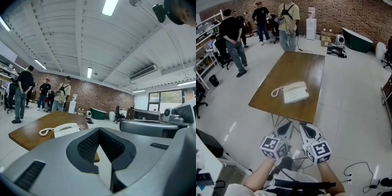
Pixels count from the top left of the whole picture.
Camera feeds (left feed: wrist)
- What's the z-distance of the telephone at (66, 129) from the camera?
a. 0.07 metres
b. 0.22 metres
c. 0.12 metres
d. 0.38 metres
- d
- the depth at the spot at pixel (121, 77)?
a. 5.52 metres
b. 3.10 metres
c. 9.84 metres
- b
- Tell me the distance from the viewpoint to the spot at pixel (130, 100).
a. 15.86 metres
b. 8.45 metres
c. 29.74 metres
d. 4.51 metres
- d
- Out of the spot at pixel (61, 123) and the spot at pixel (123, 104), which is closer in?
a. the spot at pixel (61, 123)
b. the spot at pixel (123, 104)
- a
